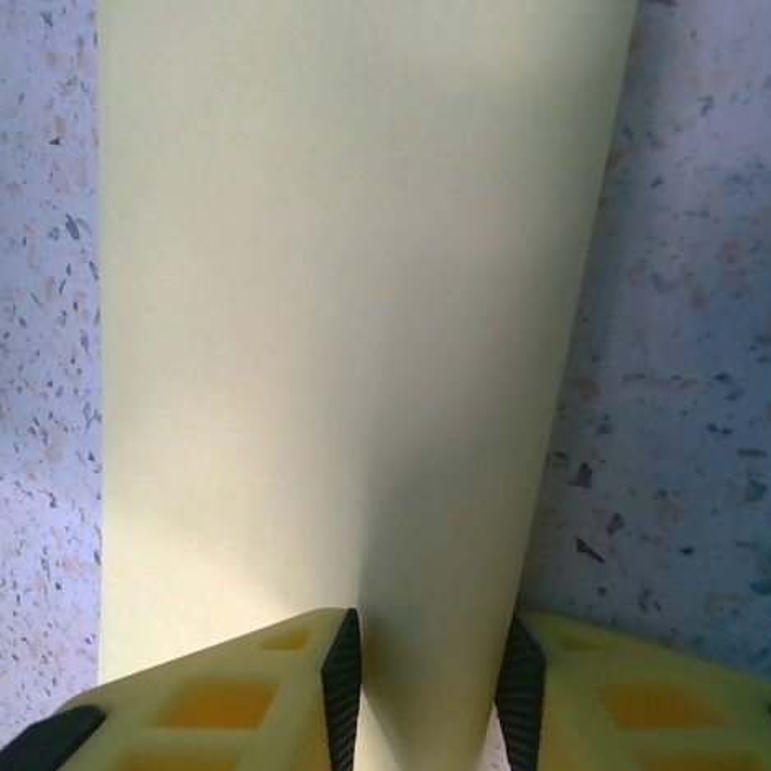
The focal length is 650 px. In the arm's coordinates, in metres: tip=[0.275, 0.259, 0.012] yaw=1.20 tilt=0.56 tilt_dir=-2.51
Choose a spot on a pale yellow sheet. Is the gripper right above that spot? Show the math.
Pale yellow sheet: pixel (349, 198)
Spot straight below the gripper: (443, 629)
Gap right in the image ~ -0.014 m
Gap up in the image ~ 0.063 m
Image right, in the arm's axes = (cos(yaw), sin(yaw)) = (cos(1.20), sin(1.20)) = (0.362, 0.932)
Image up, in the arm's axes = (-sin(yaw), cos(yaw)) = (-0.932, 0.362)
Move = gap right * image right + gap up * image up = -0.014 * (0.362, 0.932) + 0.063 * (-0.932, 0.362) = (-0.064, 0.010) m
Goal = tip + move = (0.275, 0.259) + (-0.064, 0.010) = (0.211, 0.269) m
Distance to move = sqrt((-0.064)**2 + 0.010**2) = 0.065 m
Lined up (within 0.02 m)? 0.065 >= 0.02, so no
